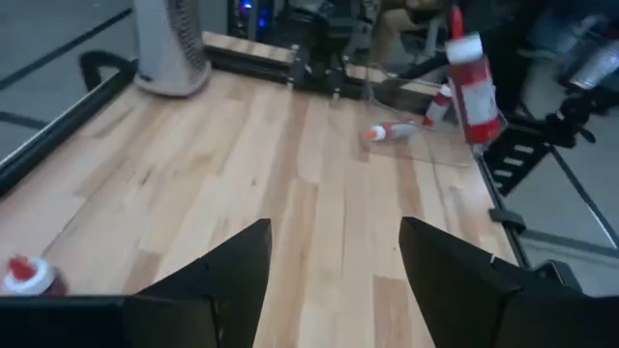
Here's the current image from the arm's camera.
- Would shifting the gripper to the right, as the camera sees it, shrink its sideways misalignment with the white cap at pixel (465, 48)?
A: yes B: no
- A
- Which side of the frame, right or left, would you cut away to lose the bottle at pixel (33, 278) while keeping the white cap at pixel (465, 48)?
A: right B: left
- B
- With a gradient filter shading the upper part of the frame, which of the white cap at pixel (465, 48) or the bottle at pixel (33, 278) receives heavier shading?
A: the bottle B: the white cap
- B
